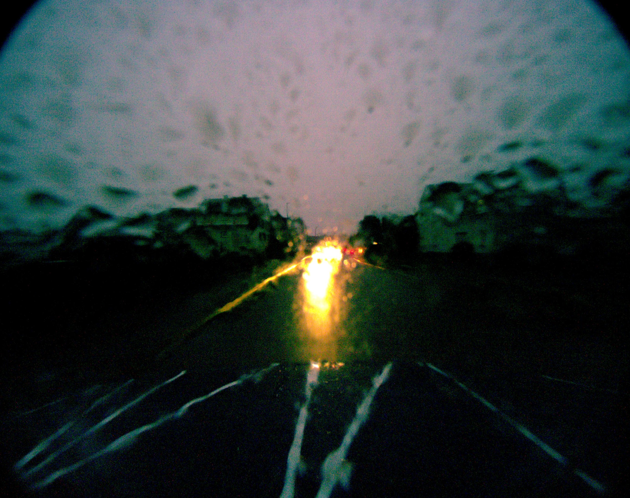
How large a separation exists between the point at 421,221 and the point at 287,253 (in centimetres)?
1898

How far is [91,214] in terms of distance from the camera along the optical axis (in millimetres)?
36899

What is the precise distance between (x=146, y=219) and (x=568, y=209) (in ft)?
238

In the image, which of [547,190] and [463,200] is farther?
[463,200]

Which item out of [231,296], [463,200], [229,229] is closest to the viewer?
[231,296]

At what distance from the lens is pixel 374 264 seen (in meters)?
21.5

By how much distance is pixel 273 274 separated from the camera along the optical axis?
1386 centimetres

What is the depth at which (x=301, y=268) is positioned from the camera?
63.7ft

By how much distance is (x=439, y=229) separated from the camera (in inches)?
1004

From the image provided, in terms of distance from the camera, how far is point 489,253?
60.4ft

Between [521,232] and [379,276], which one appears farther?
[521,232]

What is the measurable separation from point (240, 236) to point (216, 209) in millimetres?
6102

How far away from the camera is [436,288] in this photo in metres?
9.37

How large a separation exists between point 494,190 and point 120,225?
5507 centimetres

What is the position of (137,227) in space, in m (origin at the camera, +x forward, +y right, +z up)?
(43.43, -35.17, 4.71)

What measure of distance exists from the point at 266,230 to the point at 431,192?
82.3 ft

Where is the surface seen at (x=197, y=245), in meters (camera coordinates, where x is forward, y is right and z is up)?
(28.49, -15.24, 0.72)

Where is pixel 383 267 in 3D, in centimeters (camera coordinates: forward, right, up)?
(1825, 558, -130)

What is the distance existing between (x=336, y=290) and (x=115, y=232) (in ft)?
151

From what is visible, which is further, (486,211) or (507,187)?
(486,211)

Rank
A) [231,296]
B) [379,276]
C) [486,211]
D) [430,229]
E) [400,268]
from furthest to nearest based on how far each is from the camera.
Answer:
[430,229] > [486,211] > [400,268] > [379,276] > [231,296]

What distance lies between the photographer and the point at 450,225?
23.5 metres

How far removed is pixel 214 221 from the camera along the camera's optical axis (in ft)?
109
